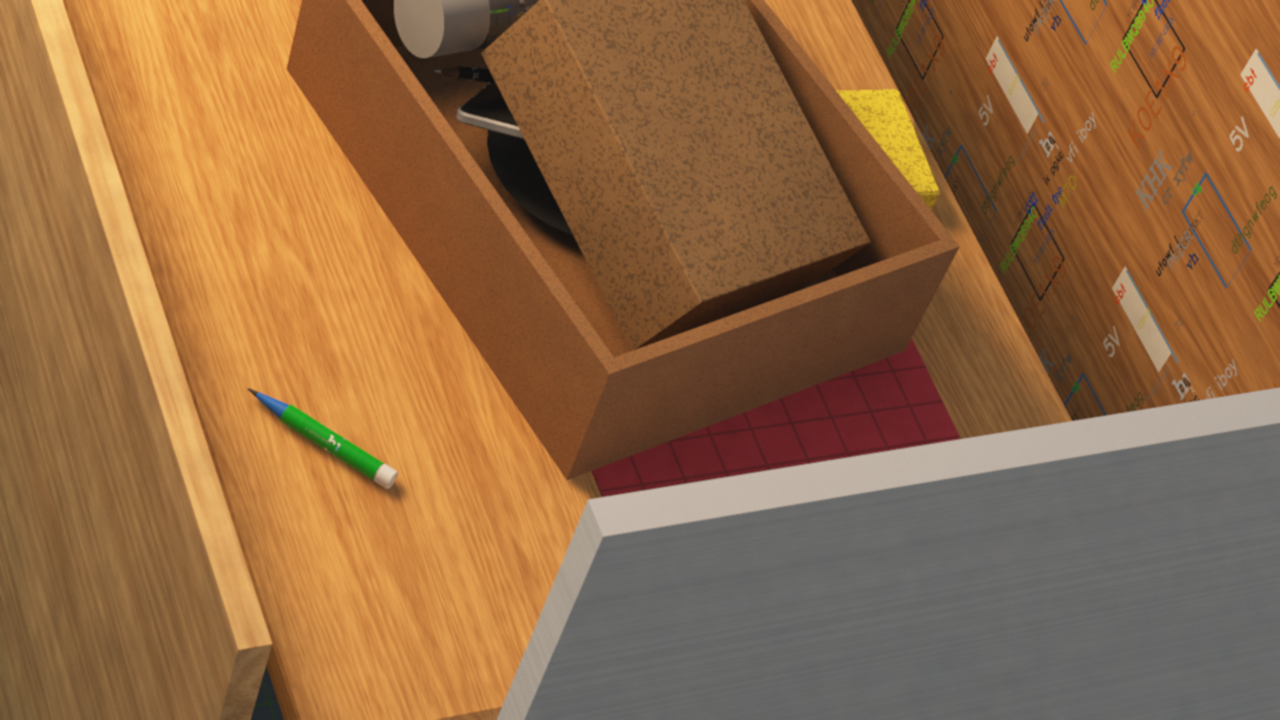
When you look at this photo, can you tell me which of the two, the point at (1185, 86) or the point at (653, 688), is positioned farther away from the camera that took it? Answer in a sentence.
Depth comparison of the point at (1185, 86) and the point at (653, 688): the farther is the point at (1185, 86).
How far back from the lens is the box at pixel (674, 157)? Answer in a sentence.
The camera sees the box at pixel (674, 157) at a depth of 6.4 feet.
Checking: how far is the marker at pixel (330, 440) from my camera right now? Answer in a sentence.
The camera sees the marker at pixel (330, 440) at a depth of 6.2 feet.
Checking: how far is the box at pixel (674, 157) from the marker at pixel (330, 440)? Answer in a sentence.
Measured in 3D, the distance from the box at pixel (674, 157) to the marker at pixel (330, 440) is 1.0 feet.
